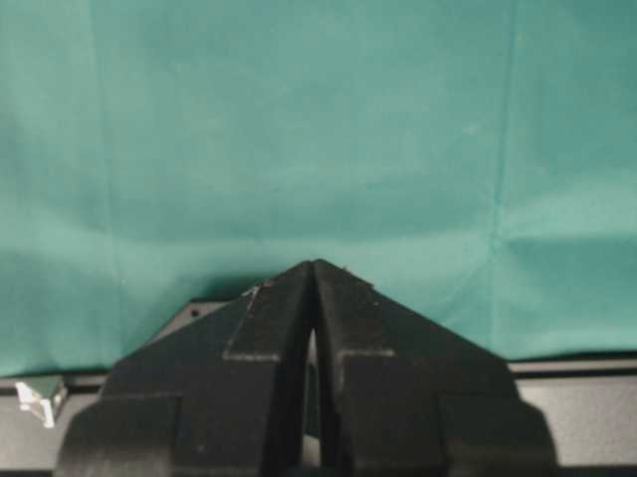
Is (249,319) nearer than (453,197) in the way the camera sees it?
Yes

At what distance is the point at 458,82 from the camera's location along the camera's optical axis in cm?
32.0

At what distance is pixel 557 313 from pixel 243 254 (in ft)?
0.586

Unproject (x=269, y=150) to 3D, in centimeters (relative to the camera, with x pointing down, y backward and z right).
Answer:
(-5.0, -33.3, -2.3)

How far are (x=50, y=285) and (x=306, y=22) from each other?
0.655 ft

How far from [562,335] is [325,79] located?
0.196 meters

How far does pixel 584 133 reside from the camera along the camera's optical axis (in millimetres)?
328

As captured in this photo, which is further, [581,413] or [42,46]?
[581,413]

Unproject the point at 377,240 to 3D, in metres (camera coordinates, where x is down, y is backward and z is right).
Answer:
(-0.004, -0.350, 0.034)

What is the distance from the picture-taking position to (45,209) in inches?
13.54

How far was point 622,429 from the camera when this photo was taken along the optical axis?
0.389 m

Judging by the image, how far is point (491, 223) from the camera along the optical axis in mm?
345

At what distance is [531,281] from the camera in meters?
0.357

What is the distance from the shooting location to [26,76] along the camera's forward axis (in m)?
0.321

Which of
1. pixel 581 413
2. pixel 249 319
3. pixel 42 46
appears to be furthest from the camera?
pixel 581 413

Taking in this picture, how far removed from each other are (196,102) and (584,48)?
192 mm

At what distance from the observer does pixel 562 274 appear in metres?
0.355

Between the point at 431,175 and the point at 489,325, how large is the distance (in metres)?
0.095

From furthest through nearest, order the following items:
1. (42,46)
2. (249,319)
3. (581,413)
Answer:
(581,413), (42,46), (249,319)

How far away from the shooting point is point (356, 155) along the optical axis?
1.094 feet

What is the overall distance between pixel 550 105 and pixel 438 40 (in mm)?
66

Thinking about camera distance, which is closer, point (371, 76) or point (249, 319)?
point (249, 319)

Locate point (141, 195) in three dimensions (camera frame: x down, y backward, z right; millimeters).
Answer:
(-28, -342, -91)
